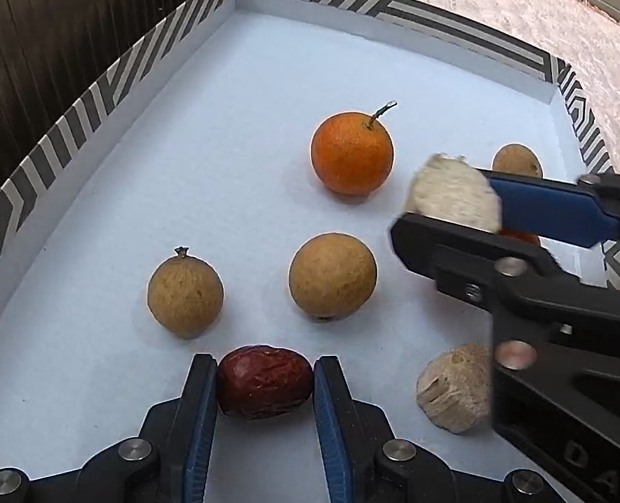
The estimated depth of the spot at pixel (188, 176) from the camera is 16.8 centimetres.
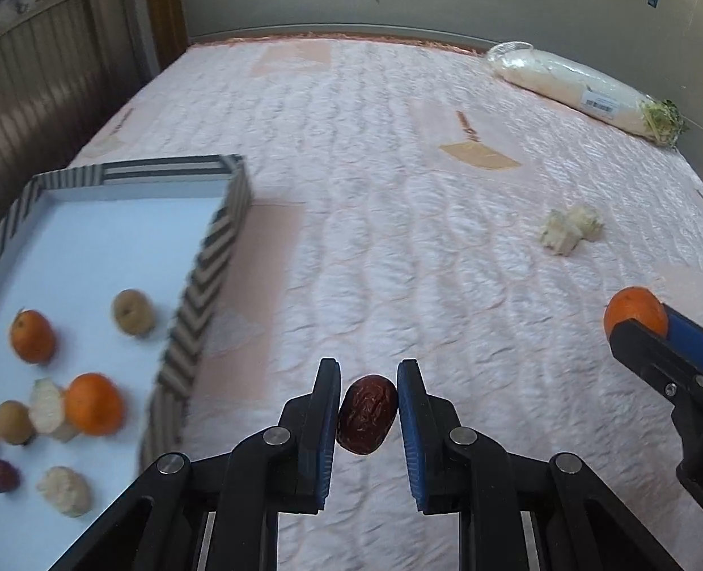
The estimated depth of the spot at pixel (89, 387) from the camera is 12.6 centimetres.
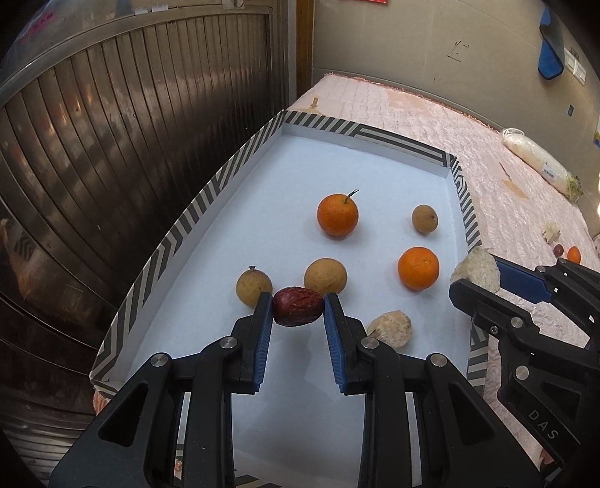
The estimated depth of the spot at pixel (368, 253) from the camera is 17.5 centimetres.
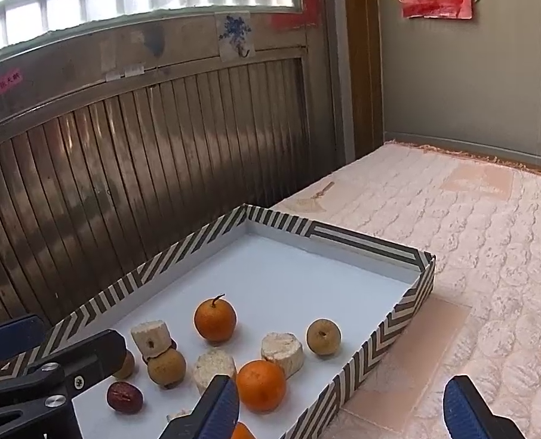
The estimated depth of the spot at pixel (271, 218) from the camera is 38.9 centimetres.
